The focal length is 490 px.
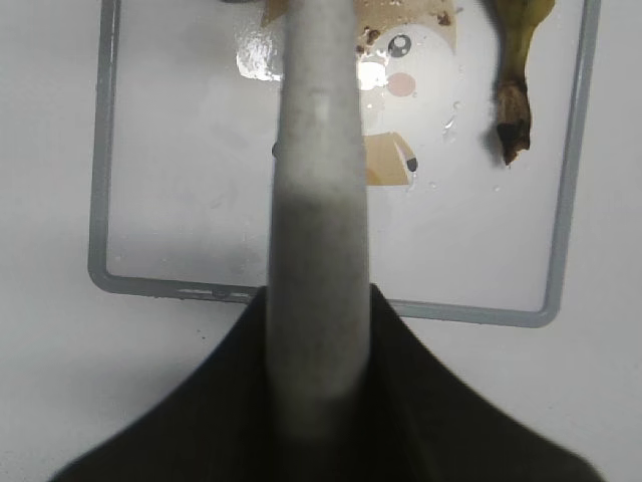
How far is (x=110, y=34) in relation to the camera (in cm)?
21.9

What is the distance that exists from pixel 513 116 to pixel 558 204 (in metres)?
0.05

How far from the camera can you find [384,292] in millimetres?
233

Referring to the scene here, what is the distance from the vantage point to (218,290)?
0.23 m

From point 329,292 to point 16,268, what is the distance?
0.21m

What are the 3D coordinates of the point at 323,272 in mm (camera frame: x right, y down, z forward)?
(0, 9, 87)

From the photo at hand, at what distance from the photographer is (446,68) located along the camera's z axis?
22.3 cm

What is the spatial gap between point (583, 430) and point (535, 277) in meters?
0.09

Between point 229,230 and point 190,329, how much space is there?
0.176 ft

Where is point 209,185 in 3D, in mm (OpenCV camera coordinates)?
(-52, -17, 226)

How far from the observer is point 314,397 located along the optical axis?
0.09 m

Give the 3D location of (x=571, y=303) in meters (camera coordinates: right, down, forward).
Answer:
(0.122, 0.040, 0.243)

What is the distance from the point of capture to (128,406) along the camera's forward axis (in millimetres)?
242

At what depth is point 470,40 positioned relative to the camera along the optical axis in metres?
0.22

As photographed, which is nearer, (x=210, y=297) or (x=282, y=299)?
(x=282, y=299)

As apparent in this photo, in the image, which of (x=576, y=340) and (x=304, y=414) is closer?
(x=304, y=414)

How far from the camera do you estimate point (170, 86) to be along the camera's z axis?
0.22 meters

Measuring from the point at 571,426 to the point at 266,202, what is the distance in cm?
19.0

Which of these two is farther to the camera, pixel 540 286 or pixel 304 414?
pixel 540 286

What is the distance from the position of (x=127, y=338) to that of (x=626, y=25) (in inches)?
10.87

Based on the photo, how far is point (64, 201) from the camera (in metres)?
0.23
